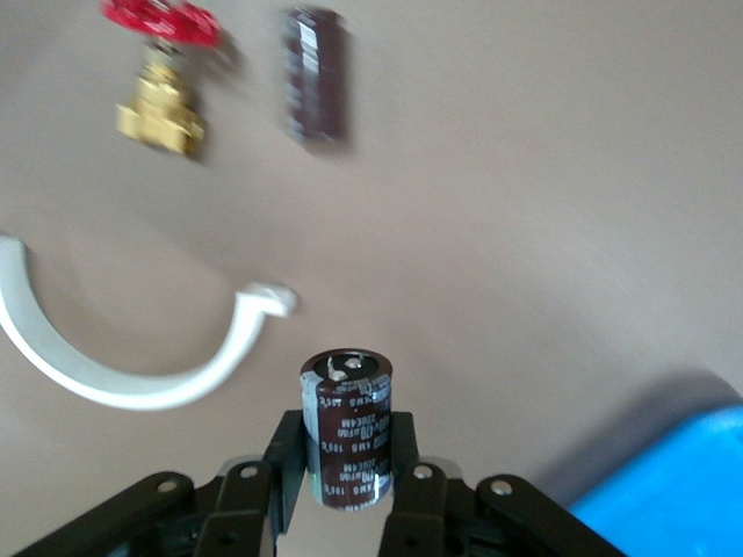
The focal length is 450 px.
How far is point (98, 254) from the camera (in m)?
0.281
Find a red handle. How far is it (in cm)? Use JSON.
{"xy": [166, 20], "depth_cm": 20.5}
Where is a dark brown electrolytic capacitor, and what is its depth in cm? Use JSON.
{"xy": [345, 400], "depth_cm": 13.5}
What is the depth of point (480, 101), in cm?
24.9
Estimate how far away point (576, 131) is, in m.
0.251
